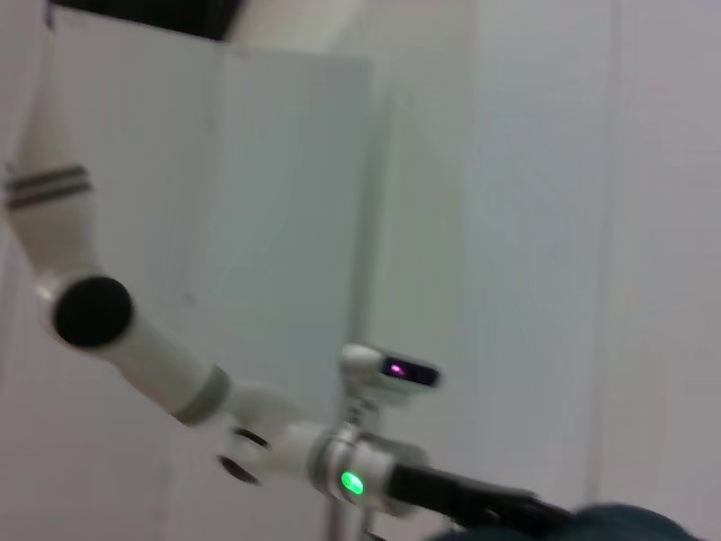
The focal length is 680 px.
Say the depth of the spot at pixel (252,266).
56.1 inches
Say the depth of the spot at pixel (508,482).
39.5 inches
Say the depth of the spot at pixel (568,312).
36.6 inches
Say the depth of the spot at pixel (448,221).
49.0 inches
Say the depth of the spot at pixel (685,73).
31.2 inches
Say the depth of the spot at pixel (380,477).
20.3 inches
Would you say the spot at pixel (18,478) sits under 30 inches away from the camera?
No
